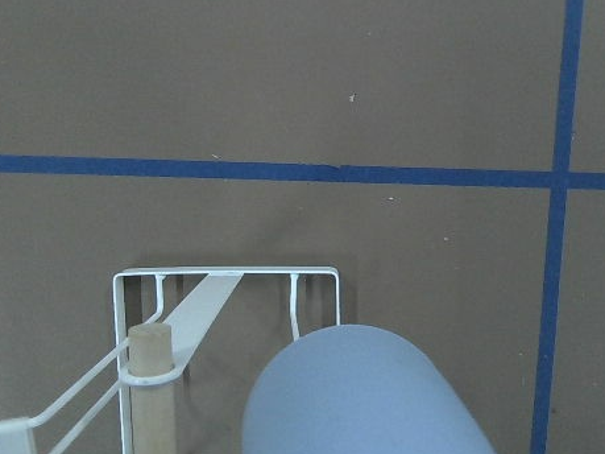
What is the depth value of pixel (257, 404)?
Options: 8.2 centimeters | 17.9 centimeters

17.9 centimeters

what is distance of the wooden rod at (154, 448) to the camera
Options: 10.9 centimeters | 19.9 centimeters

19.9 centimeters

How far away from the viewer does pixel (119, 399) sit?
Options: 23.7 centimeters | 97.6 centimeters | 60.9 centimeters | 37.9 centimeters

37.9 centimeters

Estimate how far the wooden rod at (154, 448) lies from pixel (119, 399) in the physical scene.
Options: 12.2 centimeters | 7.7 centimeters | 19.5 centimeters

19.5 centimeters

